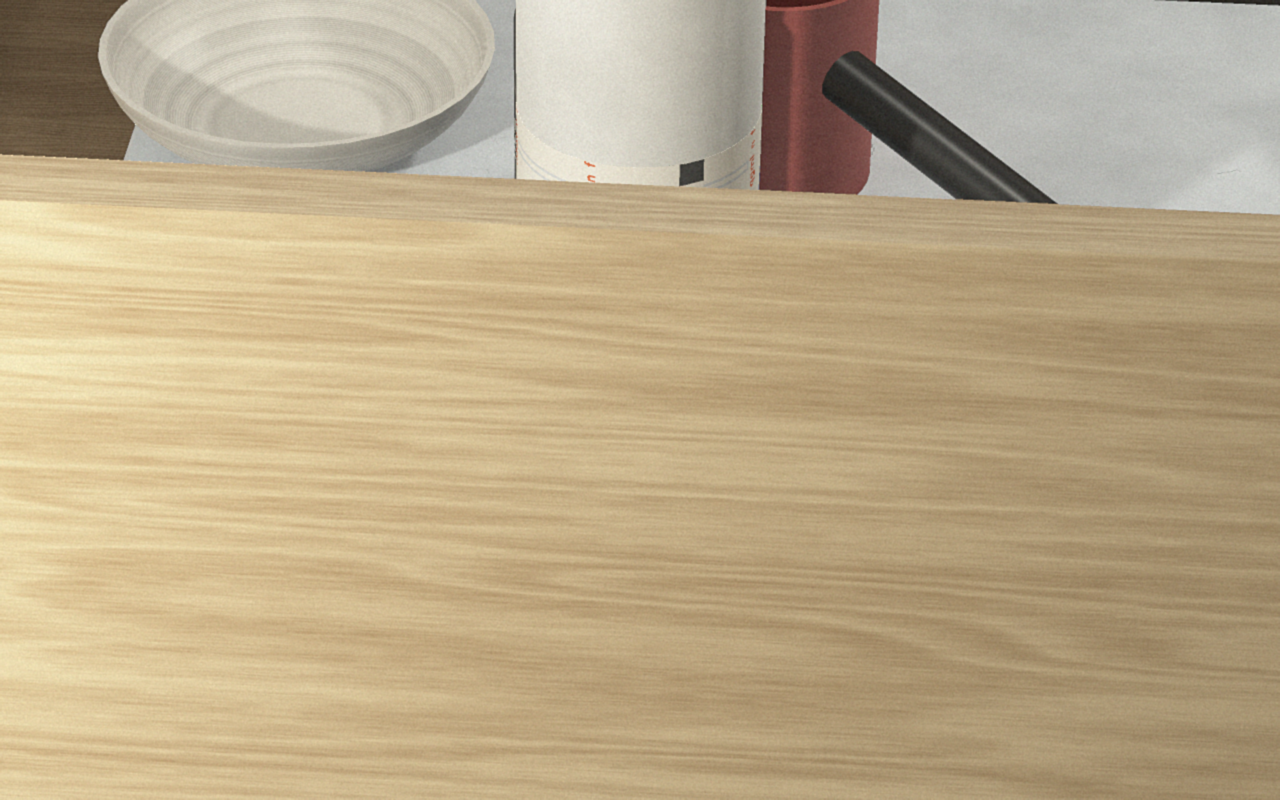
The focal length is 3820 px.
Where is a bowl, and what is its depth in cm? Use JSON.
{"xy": [296, 77], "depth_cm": 167.7}
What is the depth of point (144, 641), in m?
0.966
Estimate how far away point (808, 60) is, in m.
1.554
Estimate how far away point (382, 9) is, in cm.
168.7
